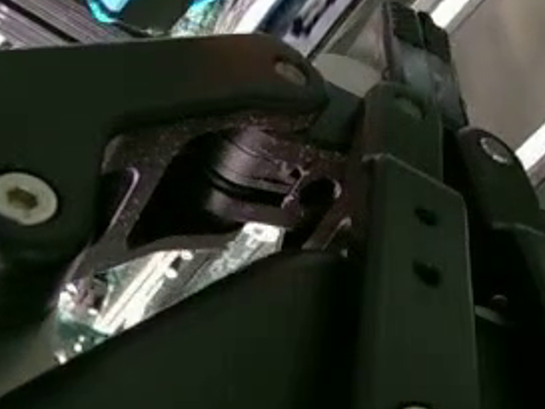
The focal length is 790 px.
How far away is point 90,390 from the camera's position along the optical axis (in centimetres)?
6.7

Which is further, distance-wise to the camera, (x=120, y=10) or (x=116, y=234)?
(x=120, y=10)

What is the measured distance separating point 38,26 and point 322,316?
0.315 metres

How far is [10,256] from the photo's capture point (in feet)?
0.230

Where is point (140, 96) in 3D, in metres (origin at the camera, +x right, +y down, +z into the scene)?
(-0.015, -0.013, 0.094)

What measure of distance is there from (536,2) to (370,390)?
0.261 metres

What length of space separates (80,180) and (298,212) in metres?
0.046

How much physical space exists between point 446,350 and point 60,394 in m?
0.035

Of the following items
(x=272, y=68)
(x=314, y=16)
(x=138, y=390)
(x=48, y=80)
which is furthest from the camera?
(x=314, y=16)

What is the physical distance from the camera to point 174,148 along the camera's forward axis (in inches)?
3.98

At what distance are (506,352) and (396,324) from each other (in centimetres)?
2.2

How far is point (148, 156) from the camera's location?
99mm

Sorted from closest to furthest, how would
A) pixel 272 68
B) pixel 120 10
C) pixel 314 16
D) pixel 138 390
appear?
pixel 138 390 < pixel 272 68 < pixel 120 10 < pixel 314 16

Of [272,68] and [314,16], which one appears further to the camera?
[314,16]

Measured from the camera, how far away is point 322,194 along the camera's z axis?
0.120 meters

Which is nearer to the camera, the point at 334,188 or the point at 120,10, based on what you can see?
the point at 334,188

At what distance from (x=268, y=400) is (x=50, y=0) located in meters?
0.318

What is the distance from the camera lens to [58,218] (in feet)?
0.244

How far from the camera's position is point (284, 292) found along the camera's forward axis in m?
0.085

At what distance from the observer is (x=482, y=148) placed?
12.5 centimetres

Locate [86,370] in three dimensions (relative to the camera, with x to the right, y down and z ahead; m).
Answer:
(-0.015, 0.013, 0.069)

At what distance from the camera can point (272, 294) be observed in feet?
0.276

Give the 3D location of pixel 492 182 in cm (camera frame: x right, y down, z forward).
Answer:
(3.3, -0.3, 11.7)
